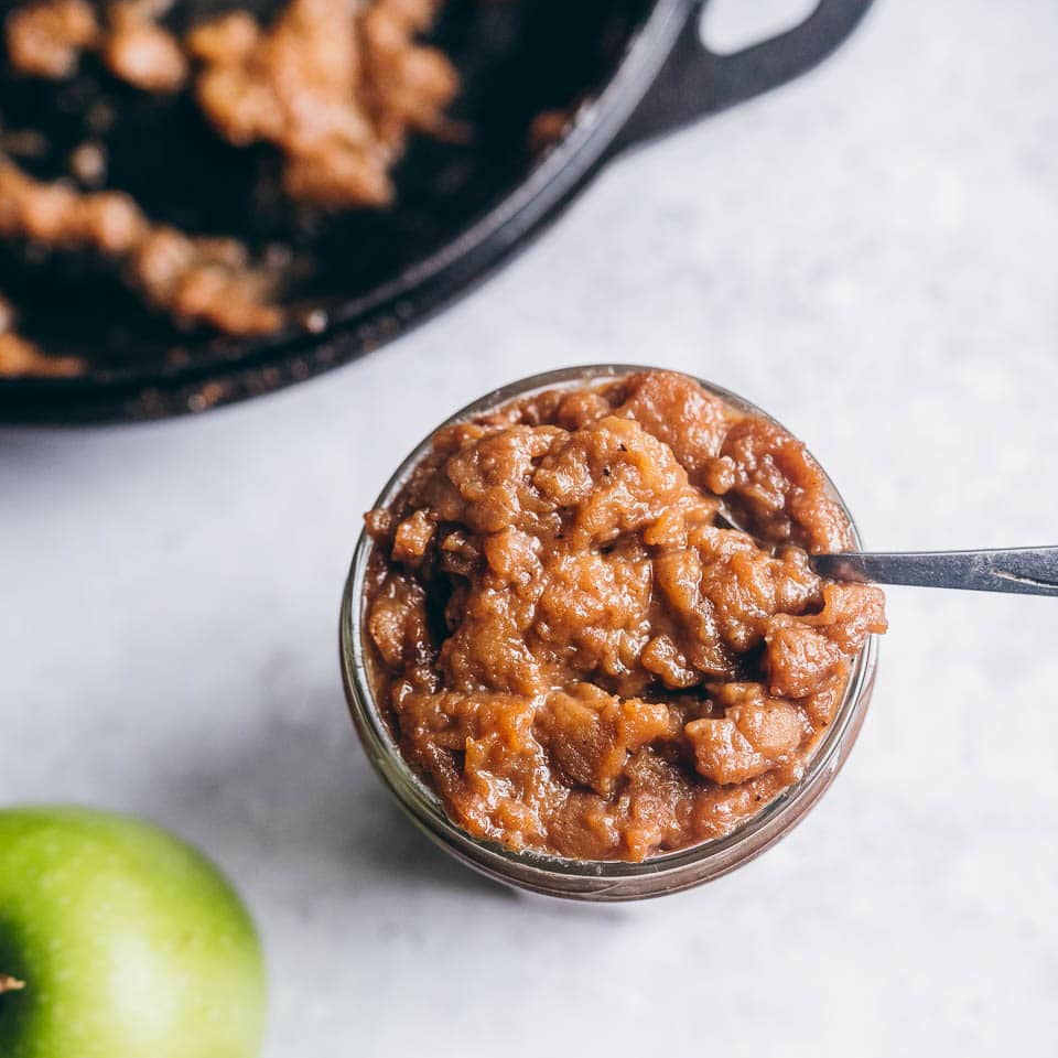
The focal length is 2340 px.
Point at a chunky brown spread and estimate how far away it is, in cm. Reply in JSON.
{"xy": [612, 616], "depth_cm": 36.4}
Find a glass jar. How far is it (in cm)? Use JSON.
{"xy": [550, 864], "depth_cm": 36.7}
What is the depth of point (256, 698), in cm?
48.3
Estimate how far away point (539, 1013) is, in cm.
47.4
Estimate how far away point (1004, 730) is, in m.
0.483
